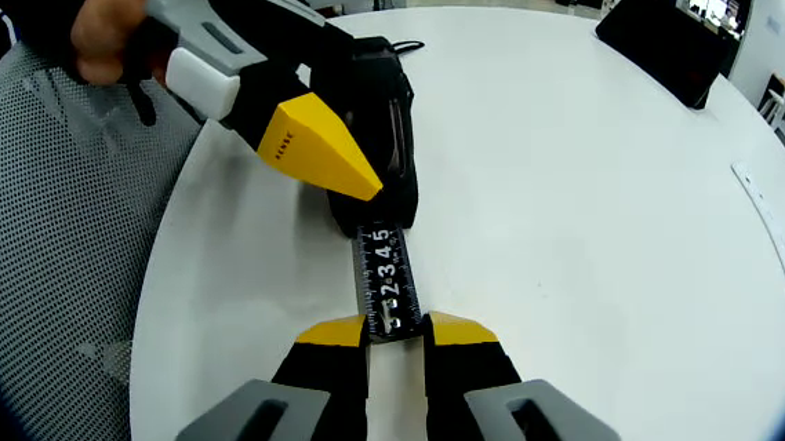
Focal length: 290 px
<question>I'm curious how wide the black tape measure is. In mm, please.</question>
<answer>23 millimeters</answer>
